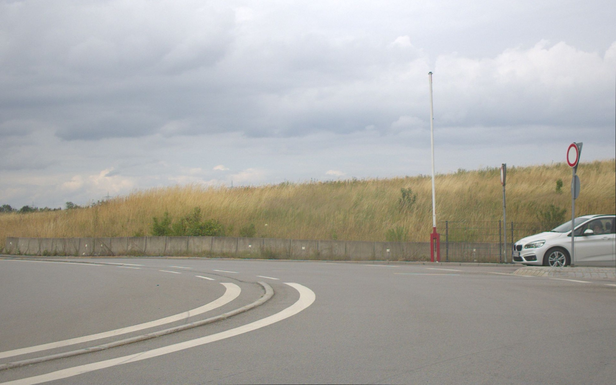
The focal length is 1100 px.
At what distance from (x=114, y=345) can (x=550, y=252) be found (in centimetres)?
1934

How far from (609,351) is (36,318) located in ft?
23.7

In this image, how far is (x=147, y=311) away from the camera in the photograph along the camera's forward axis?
50.5 feet

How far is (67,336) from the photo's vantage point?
40.4ft

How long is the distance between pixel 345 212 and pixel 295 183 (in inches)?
580

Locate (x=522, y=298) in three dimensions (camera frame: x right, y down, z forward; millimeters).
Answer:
(3735, 1878, 18949)

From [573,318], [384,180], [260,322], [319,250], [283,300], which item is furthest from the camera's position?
[384,180]

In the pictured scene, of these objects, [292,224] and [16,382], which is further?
[292,224]

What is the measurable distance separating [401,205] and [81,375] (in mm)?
38128

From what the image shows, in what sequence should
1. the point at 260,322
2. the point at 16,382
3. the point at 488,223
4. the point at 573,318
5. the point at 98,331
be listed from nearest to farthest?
the point at 16,382
the point at 98,331
the point at 260,322
the point at 573,318
the point at 488,223

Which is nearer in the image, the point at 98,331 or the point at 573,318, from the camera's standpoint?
the point at 98,331

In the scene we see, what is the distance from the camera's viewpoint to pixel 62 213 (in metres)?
54.1

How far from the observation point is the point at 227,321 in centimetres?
1383

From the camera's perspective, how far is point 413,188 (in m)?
51.0

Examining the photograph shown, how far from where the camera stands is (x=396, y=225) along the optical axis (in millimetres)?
43563

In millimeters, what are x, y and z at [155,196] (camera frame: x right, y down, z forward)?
(-7675, 399, 56227)

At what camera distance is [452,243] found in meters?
39.3

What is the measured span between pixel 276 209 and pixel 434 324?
3224 cm

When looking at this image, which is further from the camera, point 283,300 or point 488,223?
point 488,223

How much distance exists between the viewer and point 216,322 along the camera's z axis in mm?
13994

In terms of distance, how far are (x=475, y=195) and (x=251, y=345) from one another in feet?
126

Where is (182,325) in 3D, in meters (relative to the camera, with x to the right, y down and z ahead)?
(-1.53, 1.68, 13.57)

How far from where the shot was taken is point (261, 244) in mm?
40013
